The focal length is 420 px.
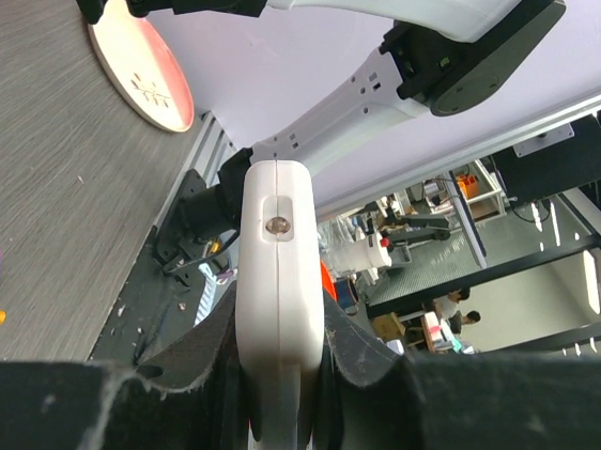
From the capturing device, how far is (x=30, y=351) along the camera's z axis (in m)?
0.30

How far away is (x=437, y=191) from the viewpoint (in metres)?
1.09

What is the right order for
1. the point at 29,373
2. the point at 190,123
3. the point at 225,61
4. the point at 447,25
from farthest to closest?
the point at 225,61, the point at 190,123, the point at 447,25, the point at 29,373

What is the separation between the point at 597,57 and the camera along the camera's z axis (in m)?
0.74

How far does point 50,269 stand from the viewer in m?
0.34

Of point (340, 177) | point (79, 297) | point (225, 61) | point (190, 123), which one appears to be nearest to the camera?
point (79, 297)

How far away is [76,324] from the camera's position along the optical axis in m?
0.34

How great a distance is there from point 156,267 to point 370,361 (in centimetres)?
43.6

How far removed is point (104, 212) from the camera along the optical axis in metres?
0.43

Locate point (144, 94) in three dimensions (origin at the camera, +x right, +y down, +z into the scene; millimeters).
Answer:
(-216, -181, 580)

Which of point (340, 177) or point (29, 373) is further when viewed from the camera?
point (340, 177)

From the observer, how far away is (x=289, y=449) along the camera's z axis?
99 millimetres

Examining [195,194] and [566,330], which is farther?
[566,330]

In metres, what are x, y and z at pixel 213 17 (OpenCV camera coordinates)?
(-0.145, -0.345, 0.699)

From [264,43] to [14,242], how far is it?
54.5 cm

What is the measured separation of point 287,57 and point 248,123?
14.6 cm

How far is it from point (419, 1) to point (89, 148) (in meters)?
0.35

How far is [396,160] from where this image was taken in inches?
33.78

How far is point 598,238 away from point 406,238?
387.1cm

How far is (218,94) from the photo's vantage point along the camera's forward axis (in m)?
0.78

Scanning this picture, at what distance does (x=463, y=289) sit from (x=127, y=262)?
4.70 m

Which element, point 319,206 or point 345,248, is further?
point 345,248

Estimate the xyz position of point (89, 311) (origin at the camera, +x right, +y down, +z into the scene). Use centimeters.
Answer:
(-18.6, 7.6, 36.1)
